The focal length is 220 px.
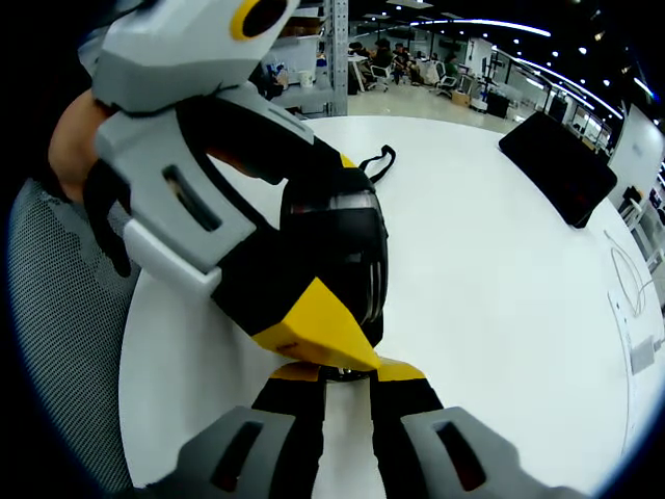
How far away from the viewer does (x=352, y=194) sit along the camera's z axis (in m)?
0.09

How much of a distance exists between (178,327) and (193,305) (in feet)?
0.08

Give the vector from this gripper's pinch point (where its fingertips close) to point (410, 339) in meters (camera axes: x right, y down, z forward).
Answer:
(0.040, -0.008, 0.003)

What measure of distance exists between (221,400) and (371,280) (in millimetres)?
124

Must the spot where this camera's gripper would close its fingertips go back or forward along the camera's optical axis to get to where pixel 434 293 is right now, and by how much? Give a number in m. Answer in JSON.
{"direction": "forward", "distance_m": 0.022}

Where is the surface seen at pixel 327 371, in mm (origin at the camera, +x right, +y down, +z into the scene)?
(-7, 64, 109)

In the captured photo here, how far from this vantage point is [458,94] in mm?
2996

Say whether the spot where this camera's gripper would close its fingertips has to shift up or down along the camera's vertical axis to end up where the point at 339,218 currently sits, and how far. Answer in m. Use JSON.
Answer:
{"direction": "up", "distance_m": 0.075}

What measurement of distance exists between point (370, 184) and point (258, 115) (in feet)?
0.23

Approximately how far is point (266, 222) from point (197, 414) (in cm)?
14.0

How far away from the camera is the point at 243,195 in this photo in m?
0.22

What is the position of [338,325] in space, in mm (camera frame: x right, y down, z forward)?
(-1, 23, 68)

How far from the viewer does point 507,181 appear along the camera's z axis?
0.24 metres

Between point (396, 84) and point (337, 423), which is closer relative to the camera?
point (337, 423)

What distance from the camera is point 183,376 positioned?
0.359 ft

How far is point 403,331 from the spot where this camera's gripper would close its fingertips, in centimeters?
3.9

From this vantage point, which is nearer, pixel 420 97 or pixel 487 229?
pixel 487 229

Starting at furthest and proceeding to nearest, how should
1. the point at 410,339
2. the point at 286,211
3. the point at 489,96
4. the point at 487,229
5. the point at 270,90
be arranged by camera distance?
1. the point at 489,96
2. the point at 270,90
3. the point at 487,229
4. the point at 410,339
5. the point at 286,211

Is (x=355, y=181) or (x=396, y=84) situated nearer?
(x=355, y=181)

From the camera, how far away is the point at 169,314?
0.14 m

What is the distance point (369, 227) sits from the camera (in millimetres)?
80

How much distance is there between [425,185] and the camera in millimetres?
224

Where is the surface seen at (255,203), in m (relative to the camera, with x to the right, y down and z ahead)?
(-0.089, -0.054, 0.213)

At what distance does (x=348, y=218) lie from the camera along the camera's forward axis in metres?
0.08

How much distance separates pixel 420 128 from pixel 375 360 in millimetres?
395

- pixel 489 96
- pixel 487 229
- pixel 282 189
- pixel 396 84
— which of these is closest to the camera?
pixel 487 229
